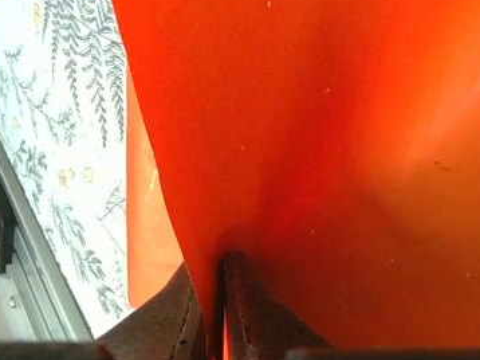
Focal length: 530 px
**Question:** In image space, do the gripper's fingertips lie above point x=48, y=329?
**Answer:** yes

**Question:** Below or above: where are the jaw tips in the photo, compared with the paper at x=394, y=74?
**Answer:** below

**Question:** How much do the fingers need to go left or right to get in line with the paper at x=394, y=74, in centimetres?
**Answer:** 4.2 centimetres right

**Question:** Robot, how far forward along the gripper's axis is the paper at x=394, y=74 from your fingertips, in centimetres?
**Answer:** 1.9 centimetres

